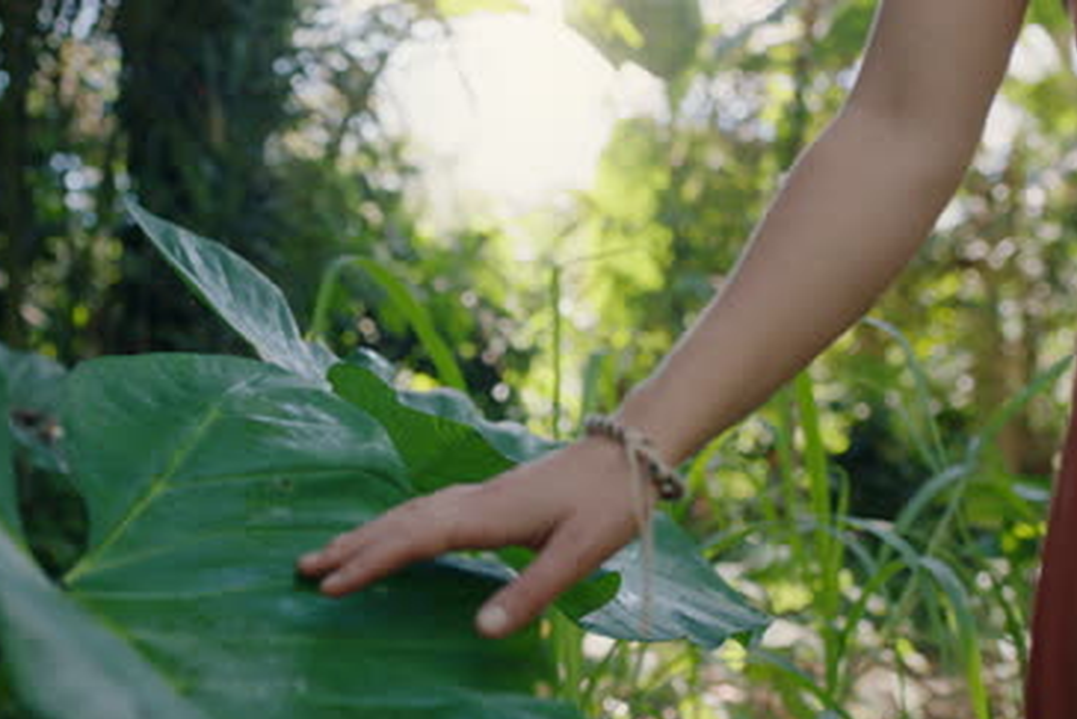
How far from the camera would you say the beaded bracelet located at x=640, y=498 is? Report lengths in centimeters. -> 94.3 cm
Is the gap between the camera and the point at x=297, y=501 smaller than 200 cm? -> yes
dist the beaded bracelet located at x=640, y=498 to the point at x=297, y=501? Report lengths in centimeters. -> 16.7 cm
